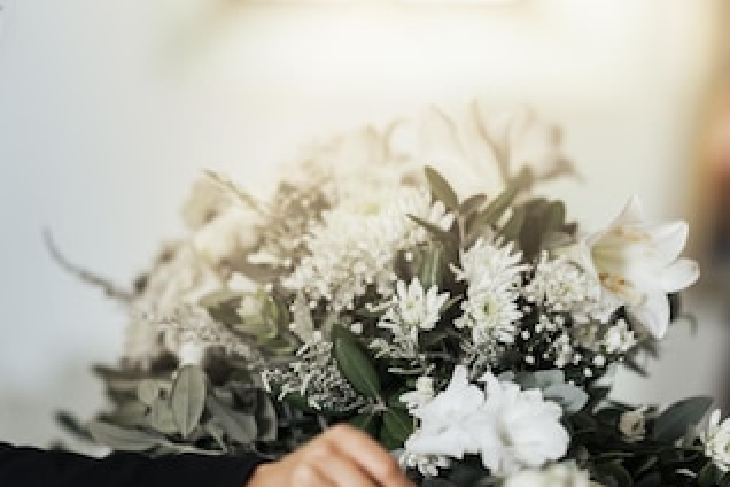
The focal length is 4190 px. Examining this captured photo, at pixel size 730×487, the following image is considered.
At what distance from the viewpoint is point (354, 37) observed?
46.3 ft

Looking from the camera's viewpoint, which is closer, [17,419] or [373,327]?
[373,327]

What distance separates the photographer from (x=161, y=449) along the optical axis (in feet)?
15.1

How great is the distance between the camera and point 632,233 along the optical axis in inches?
169

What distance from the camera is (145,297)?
17.3 feet

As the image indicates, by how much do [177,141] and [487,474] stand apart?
9862 mm

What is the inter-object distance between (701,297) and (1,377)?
3449 millimetres

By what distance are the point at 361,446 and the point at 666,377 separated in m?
11.7

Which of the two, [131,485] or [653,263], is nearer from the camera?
[131,485]

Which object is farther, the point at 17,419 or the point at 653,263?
the point at 17,419

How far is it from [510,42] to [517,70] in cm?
10

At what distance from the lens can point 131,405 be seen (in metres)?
4.86

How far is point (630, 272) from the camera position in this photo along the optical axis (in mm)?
4270

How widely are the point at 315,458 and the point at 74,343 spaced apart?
390 inches

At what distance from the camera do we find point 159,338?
5.18 m

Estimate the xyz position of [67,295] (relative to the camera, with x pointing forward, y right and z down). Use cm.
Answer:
(1320, -94, 16)

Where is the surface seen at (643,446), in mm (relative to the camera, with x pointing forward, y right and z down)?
(4049, 269, 196)

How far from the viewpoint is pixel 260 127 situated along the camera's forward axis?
13.8 meters

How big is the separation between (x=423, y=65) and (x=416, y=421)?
33.4 feet

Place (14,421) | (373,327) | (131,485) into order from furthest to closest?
(14,421)
(373,327)
(131,485)

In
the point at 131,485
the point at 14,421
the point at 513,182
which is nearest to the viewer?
the point at 131,485

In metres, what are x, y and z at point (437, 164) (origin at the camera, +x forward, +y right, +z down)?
(5.07, 0.09, -0.10)

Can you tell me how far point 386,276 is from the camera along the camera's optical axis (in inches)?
164
